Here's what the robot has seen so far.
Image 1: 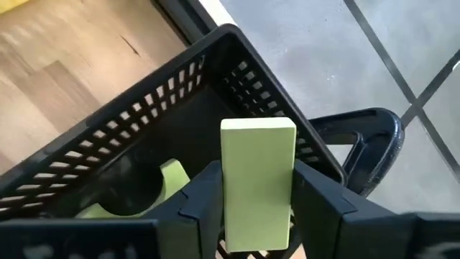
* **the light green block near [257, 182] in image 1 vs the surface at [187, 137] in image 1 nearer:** light green block near [257, 182] in image 1
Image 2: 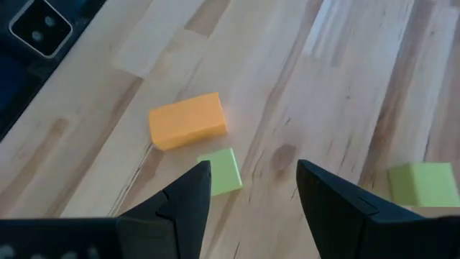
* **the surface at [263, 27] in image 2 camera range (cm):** 25
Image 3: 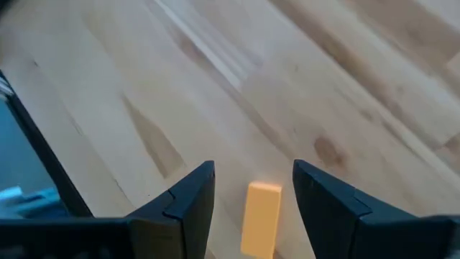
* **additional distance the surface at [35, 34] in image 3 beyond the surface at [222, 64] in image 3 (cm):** 8
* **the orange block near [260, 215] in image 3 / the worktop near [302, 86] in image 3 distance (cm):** 13
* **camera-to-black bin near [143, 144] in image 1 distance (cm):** 15
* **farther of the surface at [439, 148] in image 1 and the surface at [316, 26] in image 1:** surface at [439, 148] in image 1
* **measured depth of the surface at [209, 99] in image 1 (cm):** 16
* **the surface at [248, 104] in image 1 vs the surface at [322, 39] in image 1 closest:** surface at [248, 104] in image 1
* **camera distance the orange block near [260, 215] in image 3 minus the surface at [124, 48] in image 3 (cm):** -9
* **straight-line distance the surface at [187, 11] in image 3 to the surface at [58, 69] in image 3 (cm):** 20
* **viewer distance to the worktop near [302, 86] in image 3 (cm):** 23
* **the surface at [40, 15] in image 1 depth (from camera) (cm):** 14
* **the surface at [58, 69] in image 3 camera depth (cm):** 32
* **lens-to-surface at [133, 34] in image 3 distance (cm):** 29
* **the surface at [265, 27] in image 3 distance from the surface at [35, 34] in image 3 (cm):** 33
